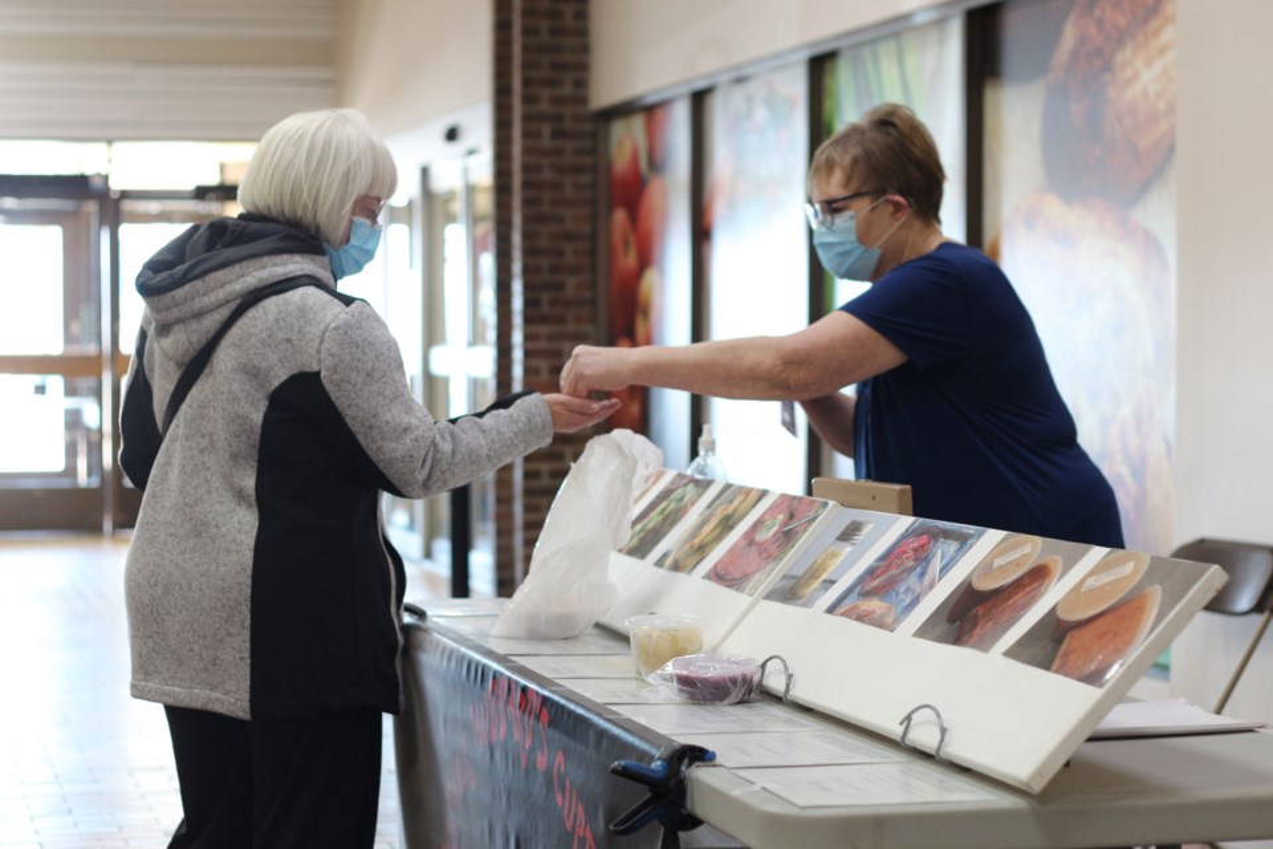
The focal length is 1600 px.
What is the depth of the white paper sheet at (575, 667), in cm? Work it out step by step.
Edge pixels: (524, 666), (634, 665)
True size: about 17.6 cm
Apparent size = sqrt((634 - 524)^2 + (666 - 665)^2) = 110 px
Distance = focal length * true size / apparent size = 1600 * 17.6 / 110 = 256.0 cm
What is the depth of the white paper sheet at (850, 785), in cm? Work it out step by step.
Edge pixels: (736, 771), (996, 798)
True size: about 29.4 cm
Apparent size = sqrt((996 - 736)^2 + (798 - 771)^2) = 261 px
Distance = focal length * true size / apparent size = 1600 * 29.4 / 261 = 180.2 cm
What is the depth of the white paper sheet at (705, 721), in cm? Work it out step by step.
Edge pixels: (610, 707), (829, 727)
True size: about 29.6 cm
Apparent size = sqrt((829 - 610)^2 + (727 - 707)^2) = 220 px
Distance = focal length * true size / apparent size = 1600 * 29.6 / 220 = 215.3 cm
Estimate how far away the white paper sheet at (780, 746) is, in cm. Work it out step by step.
Edge pixels: (682, 738), (905, 754)
True size: about 27.6 cm
Apparent size = sqrt((905 - 682)^2 + (754 - 738)^2) = 224 px
Distance = focal length * true size / apparent size = 1600 * 27.6 / 224 = 197.1 cm
